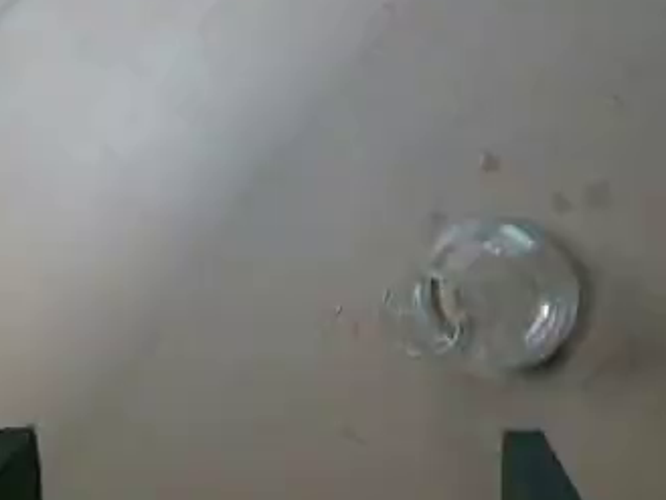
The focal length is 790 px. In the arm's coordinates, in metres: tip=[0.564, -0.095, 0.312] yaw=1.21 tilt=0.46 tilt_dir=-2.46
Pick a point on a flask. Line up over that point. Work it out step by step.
Flask: pixel (490, 292)
Going straight down, the gripper lands at: (524, 313)
Gap right in the image ≈ -0.018 m
Gap up in the image ≈ 0.011 m
Image right, in the arm's axes = (cos(yaw), sin(yaw)) = (cos(1.21), sin(1.21)) = (0.353, 0.936)
Image up, in the arm's axes = (-sin(yaw), cos(yaw)) = (-0.936, 0.353)
Move = gap right × image right + gap up × image up = -0.018 × (0.353, 0.936) + 0.011 × (-0.936, 0.353) = (-0.017, -0.013) m
Target = tip + move = (0.564, -0.095) + (-0.017, -0.013) = (0.547, -0.108) m
Length of the move = √((-0.017)² + (-0.013)²) = 0.021 m
Lined up before the move (within 0.02 m)? 0.021 ≥ 0.02, so no
